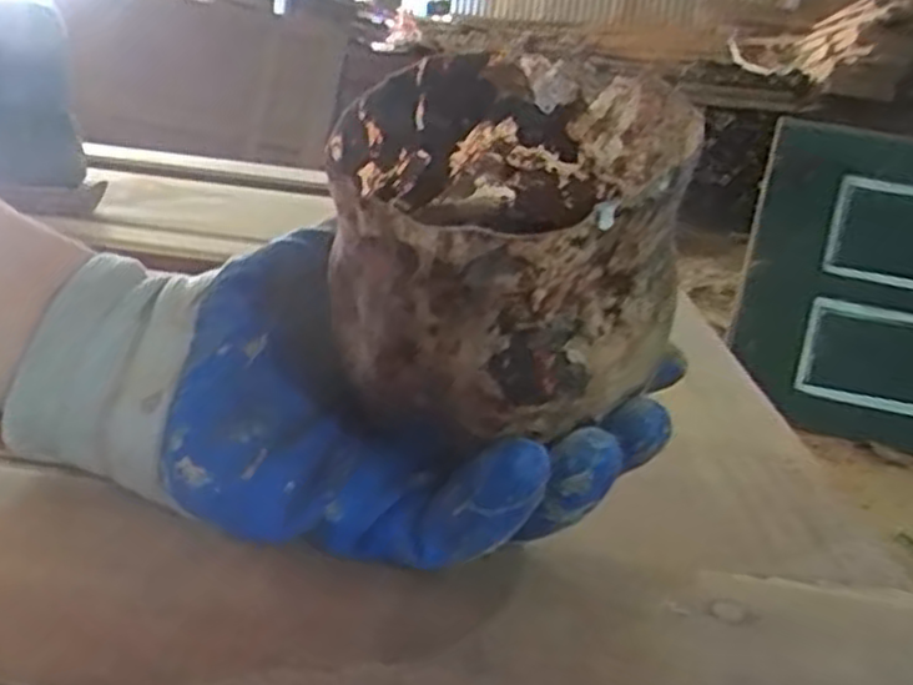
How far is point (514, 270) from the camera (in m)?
0.19
